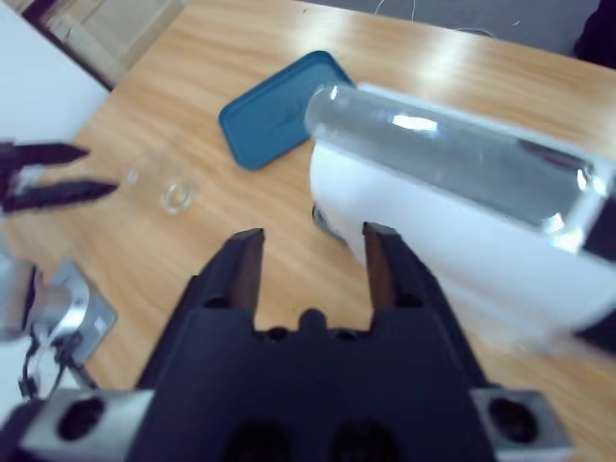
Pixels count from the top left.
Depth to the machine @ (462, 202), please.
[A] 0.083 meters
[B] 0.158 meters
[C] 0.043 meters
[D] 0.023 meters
[B]
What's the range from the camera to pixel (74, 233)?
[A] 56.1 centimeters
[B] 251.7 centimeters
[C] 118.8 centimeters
[A]
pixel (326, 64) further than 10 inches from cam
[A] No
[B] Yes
[B]
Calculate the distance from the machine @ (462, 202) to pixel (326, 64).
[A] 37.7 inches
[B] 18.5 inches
[B]
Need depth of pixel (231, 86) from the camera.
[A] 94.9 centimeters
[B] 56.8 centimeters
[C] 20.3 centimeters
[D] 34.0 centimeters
[B]
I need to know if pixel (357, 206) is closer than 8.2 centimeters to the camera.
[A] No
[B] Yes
[A]
